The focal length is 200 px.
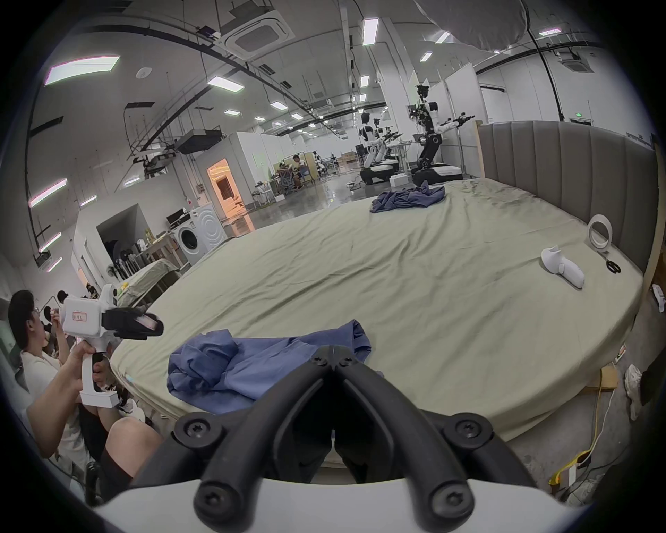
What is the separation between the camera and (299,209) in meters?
4.035

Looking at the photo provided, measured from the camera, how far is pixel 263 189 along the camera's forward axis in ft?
21.340

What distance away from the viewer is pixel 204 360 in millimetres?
273

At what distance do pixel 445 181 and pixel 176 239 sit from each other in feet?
13.336

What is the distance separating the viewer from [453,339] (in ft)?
0.813

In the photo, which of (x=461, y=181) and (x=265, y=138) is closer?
(x=461, y=181)

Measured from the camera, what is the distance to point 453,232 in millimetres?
500

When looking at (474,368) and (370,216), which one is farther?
(370,216)

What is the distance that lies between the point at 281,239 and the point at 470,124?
3201 mm

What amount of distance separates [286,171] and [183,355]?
7.409 meters

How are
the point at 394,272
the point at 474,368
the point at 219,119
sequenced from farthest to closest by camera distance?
1. the point at 219,119
2. the point at 394,272
3. the point at 474,368

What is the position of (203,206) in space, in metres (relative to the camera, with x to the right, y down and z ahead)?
(-2.029, -0.952, 2.570)

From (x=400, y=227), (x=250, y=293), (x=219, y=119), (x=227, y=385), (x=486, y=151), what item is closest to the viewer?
(x=227, y=385)

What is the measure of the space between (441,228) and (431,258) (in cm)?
17.8

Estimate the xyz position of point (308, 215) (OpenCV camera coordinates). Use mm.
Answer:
(-142, -308, 1144)

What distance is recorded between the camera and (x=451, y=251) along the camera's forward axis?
0.428 metres

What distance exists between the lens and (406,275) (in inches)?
16.10

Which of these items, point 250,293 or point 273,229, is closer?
point 250,293

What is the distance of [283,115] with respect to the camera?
6294 mm

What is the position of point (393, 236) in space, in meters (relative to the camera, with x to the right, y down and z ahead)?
(0.185, -0.093, 0.583)

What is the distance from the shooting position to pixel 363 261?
51.0cm

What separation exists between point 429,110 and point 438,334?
8.853 feet

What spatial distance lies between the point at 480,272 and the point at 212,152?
8700 mm
